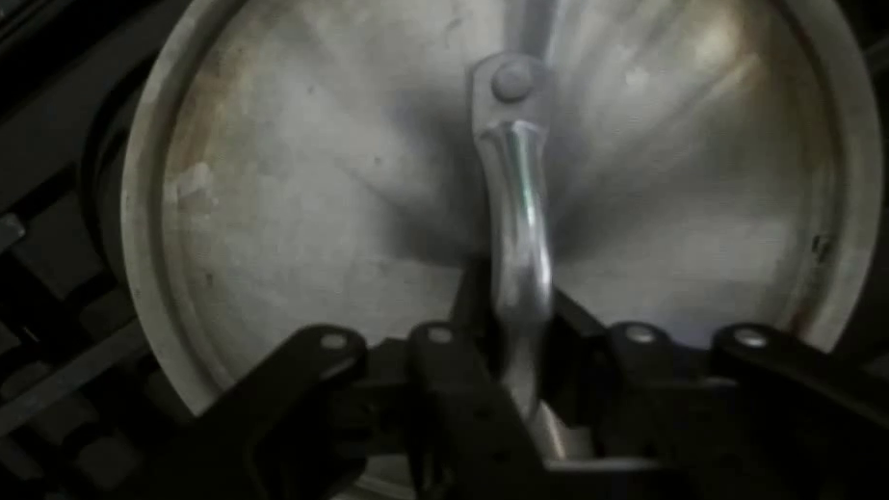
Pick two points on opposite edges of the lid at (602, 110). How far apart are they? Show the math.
Real span ≈ 17.3 cm
Endpoints: (126, 158), (869, 84)
Span in the image = √((869 − 126)² + (158 − 84)²) = 747 px
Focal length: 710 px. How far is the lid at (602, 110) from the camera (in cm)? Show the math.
Depth = focal length × real span ÷ span in the image = 710 × 17.3 ÷ 747 = 16.4 cm
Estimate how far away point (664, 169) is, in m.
0.167
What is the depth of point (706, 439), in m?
0.092
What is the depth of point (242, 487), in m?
0.090
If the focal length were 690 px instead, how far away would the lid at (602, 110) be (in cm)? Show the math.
Depth = focal length × real span ÷ span in the image = 690 × 17.3 ÷ 747 = 16.0 cm
